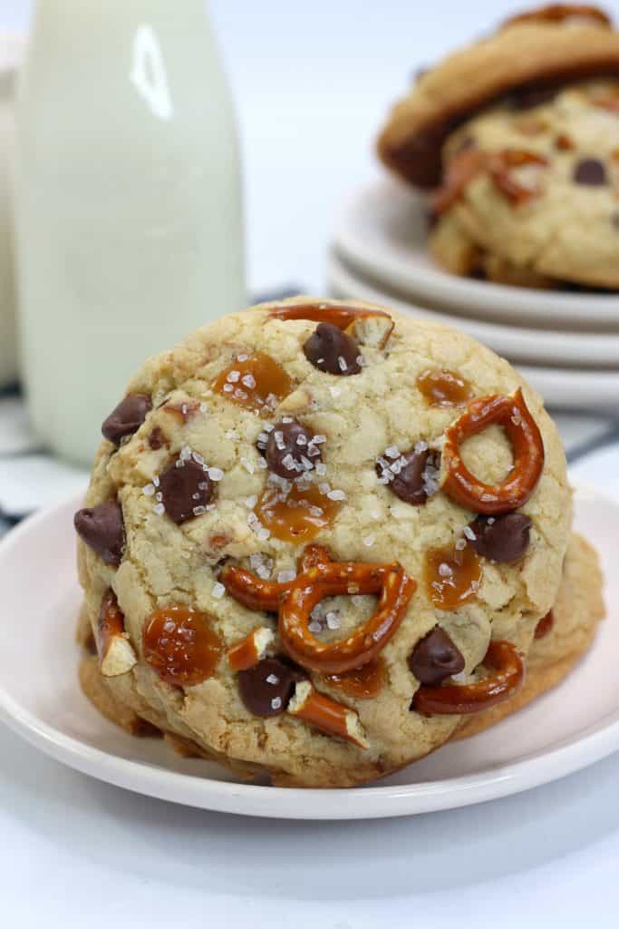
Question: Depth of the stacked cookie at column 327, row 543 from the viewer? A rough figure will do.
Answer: approx. 14 in

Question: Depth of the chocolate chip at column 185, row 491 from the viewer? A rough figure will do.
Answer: approx. 14 in

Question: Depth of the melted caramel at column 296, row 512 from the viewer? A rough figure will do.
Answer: approx. 14 in

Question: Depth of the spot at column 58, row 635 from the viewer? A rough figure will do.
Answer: approx. 15 in

